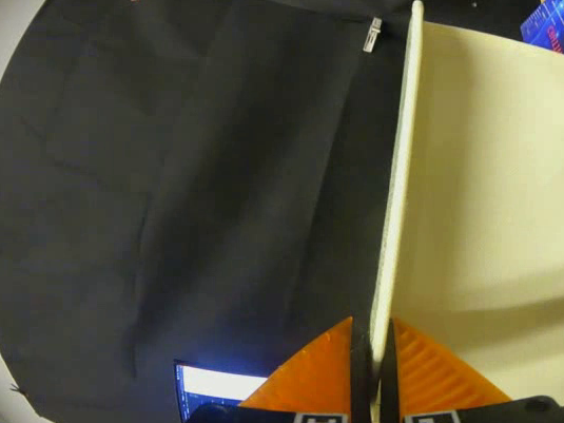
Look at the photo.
> Camera distance of the surface at (201, 102), in inches?
33.5
> Where along the depth axis is the surface at (258, 207), counting from the camera, in inches?
34.2
> Find the distance between the surface at (201, 102) and the surface at (155, 383). (in inches)
38.3
> From where this photo was taken, how far away is the surface at (527, 382), in inches?
6.0
> Which lies at a shorter distance from the camera: the surface at (455, 17) or the surface at (155, 383)?
surface at (455, 17)
> depth check: the surface at (113, 79) vs the surface at (438, 398), which is farther
surface at (113, 79)
> Taking depth into account, what's the distance between the surface at (113, 79) and the surface at (527, 382), in inches?
43.5
